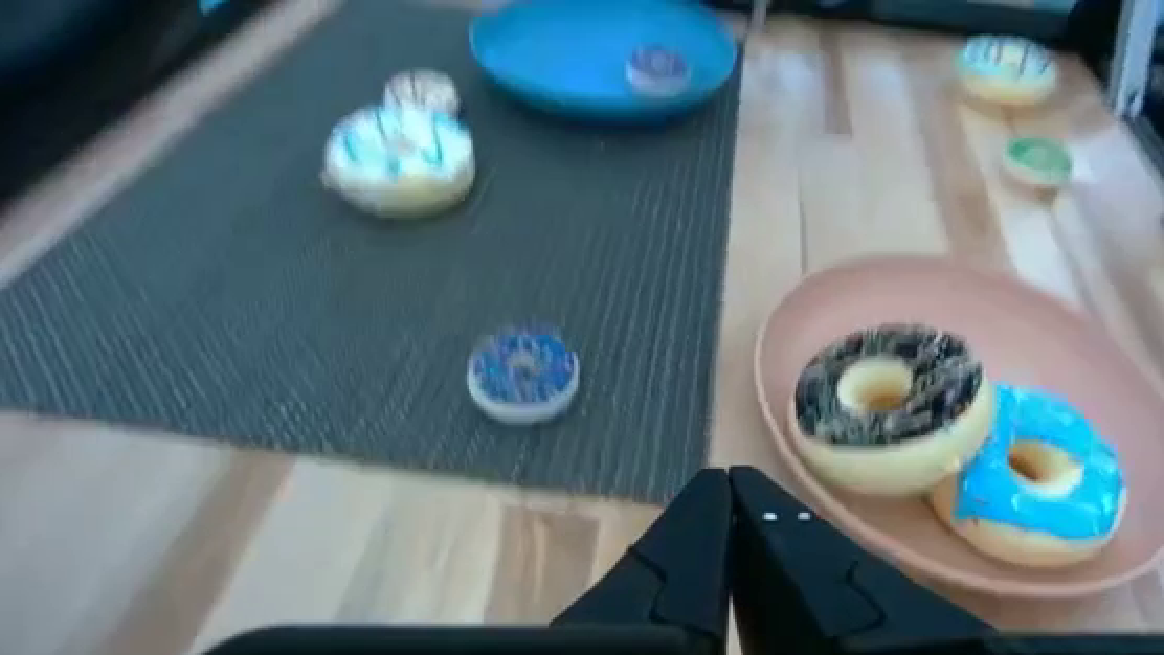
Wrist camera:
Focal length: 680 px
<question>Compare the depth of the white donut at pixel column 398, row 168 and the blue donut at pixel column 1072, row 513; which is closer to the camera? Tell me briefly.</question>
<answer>The blue donut.</answer>
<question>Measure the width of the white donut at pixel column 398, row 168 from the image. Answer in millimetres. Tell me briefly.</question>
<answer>83 millimetres, roughly.</answer>
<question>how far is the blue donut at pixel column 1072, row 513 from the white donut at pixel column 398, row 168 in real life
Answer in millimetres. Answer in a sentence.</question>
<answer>The distance is about 371 millimetres.</answer>
